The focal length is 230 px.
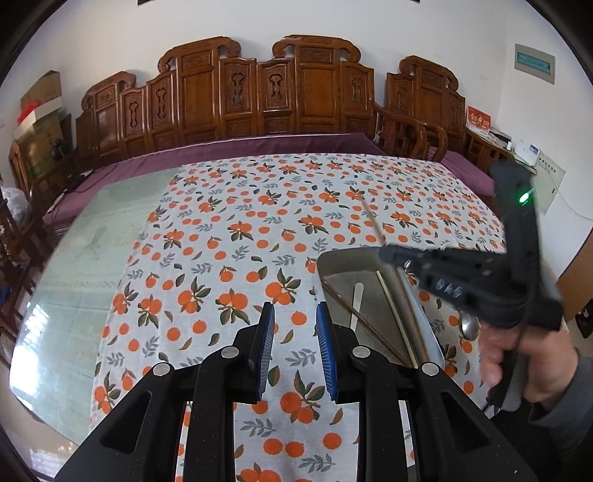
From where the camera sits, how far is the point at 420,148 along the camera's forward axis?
793 millimetres

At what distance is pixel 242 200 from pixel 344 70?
117.9 cm

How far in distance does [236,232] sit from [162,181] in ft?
1.26

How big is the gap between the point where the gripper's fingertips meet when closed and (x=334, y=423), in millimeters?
183

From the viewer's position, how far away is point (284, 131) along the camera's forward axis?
1.21 m

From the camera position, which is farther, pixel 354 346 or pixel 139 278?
pixel 139 278

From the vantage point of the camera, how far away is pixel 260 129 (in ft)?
3.90

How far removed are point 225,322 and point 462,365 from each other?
0.35 m

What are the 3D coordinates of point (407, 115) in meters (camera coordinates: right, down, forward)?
(0.741, -0.912, 1.195)

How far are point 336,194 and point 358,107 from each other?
1.02m

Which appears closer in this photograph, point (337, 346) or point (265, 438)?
point (337, 346)

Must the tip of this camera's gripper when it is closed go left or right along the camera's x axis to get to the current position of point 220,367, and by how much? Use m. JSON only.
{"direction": "left", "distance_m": 0.027}

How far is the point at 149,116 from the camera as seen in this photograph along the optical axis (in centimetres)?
102.4

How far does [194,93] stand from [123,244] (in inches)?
44.33

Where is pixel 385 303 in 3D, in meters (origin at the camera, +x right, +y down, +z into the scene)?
(0.133, 0.077, 0.318)

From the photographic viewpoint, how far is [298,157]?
68.4 cm

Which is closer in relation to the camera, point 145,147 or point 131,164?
point 131,164

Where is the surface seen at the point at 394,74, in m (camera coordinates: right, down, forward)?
(0.640, -1.155, 1.039)

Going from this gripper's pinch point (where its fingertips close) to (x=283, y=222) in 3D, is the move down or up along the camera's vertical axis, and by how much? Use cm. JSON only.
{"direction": "up", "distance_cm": 9.4}

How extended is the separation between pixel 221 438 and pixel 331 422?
22.7cm

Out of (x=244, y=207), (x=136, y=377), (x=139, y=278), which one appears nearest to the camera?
(x=136, y=377)

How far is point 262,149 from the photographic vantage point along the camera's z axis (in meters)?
1.04

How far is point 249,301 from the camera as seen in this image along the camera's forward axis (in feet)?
1.06

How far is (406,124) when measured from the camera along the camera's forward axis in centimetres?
83.4

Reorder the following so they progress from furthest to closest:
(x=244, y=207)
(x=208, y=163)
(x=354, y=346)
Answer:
(x=208, y=163) → (x=244, y=207) → (x=354, y=346)

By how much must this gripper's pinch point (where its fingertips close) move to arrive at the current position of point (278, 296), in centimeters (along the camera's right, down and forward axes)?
(-2.6, 3.0, 20.0)

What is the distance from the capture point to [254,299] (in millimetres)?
325
